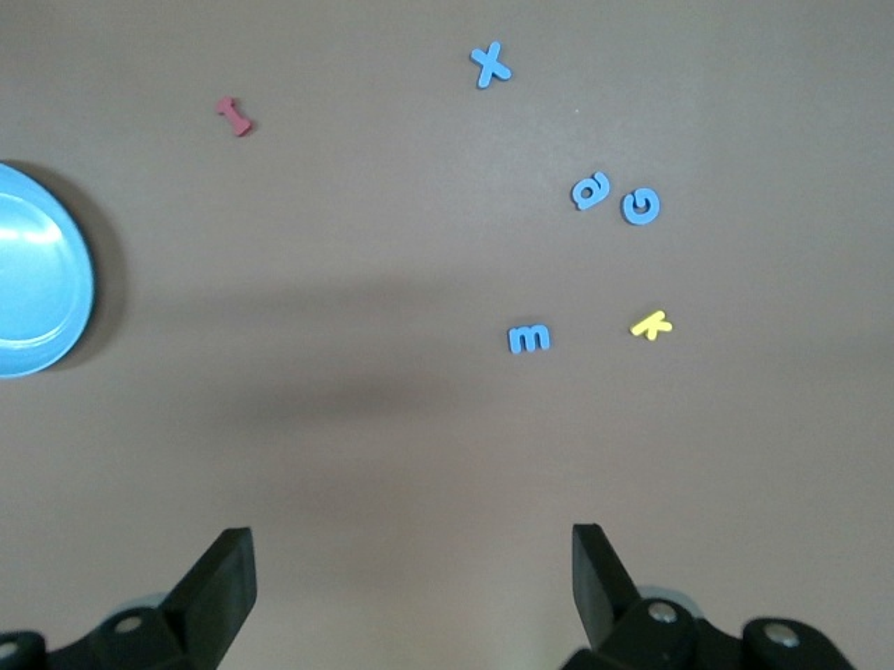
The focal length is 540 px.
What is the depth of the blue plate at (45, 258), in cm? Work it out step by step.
Physical span: about 16.2 cm
Edges: (46, 191), (46, 366)
Apparent span = 366 - 191 = 175 px
Depth = focal length * physical span / apparent span = 540 * 16.2 / 175 = 50.0 cm
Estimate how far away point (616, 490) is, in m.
0.553
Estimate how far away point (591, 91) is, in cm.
47.1
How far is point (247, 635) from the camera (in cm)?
60.5
